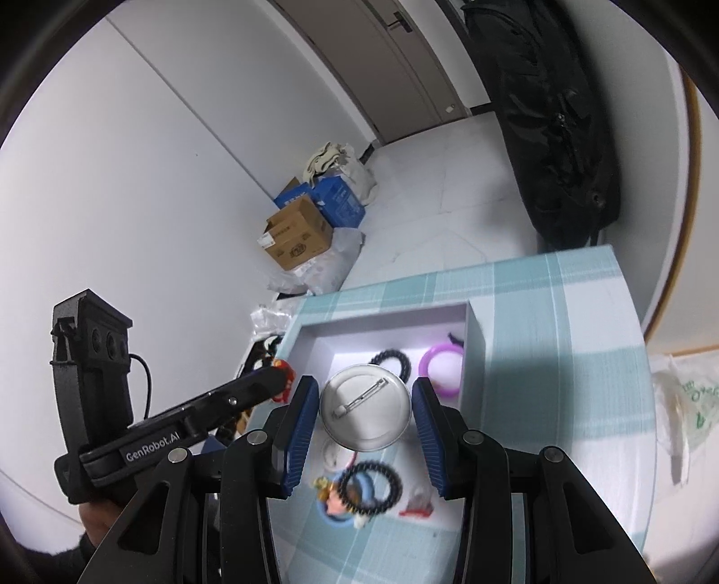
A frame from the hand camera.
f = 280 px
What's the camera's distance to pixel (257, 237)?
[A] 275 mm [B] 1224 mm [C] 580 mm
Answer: [B] 1224 mm
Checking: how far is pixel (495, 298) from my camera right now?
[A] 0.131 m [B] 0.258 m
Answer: [B] 0.258 m
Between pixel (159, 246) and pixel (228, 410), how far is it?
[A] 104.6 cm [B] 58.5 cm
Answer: [A] 104.6 cm
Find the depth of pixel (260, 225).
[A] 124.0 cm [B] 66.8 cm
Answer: [A] 124.0 cm
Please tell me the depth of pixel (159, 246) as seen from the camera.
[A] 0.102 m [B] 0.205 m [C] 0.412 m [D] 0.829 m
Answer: [D] 0.829 m
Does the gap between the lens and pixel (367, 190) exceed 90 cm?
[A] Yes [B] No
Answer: [A] Yes
